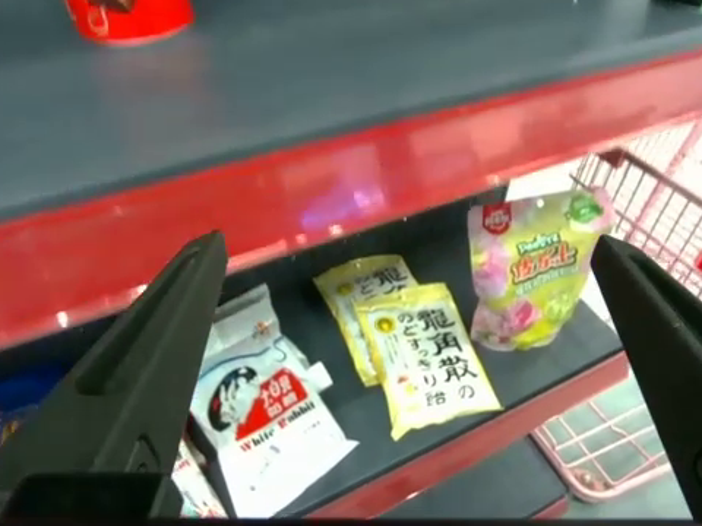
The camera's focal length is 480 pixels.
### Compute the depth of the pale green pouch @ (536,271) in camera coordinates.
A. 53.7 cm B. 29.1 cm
A

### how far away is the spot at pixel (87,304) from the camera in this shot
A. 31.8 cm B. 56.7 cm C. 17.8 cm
C

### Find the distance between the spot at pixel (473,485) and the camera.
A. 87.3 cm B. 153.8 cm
A

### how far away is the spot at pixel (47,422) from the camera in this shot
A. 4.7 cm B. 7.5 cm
B

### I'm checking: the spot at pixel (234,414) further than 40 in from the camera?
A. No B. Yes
A

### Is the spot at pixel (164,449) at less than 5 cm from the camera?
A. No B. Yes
A

